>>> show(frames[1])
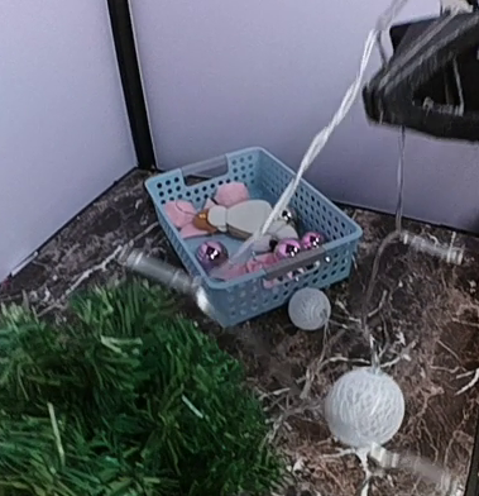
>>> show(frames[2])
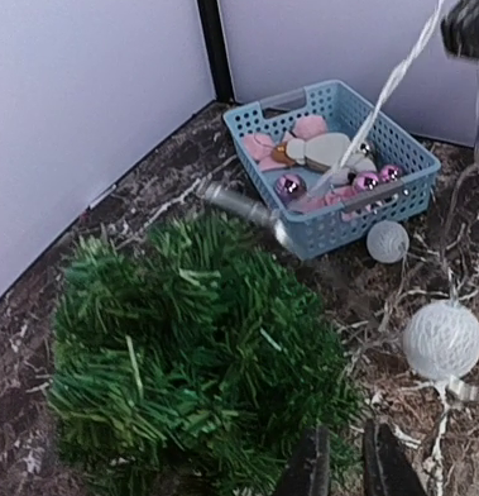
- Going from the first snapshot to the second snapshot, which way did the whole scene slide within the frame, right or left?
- right
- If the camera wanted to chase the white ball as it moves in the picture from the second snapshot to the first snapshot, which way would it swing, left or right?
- left
